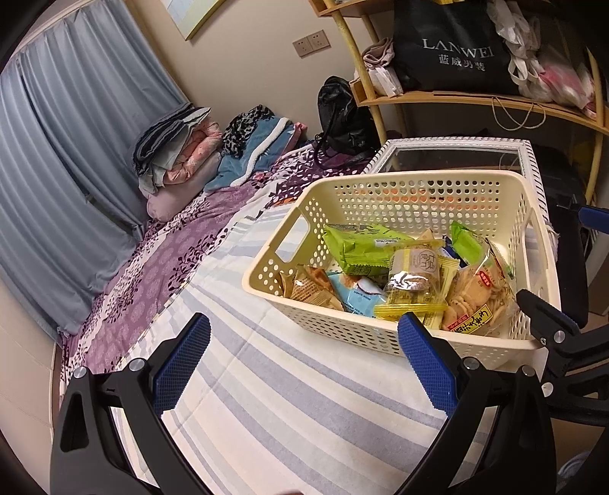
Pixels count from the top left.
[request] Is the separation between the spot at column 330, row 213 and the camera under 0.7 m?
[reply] yes
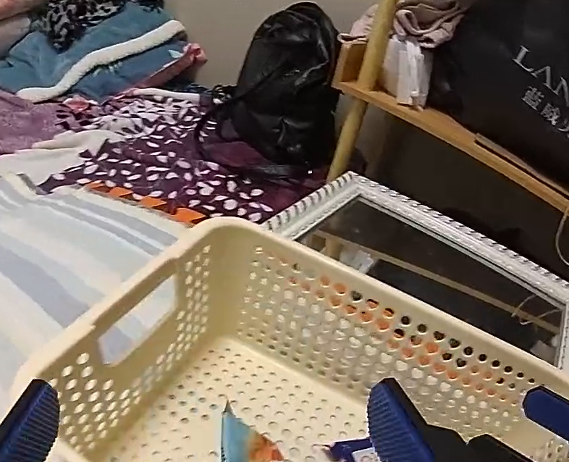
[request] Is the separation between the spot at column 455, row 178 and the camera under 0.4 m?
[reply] no
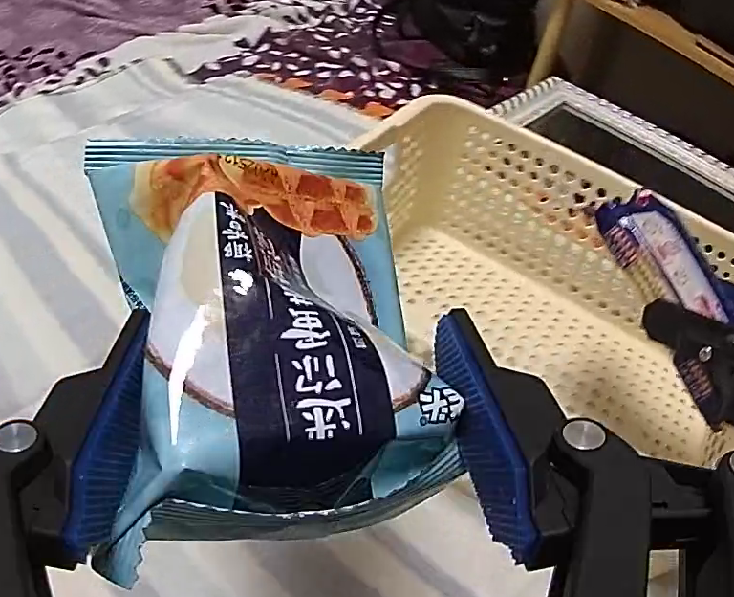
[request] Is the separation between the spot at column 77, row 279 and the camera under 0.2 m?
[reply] no
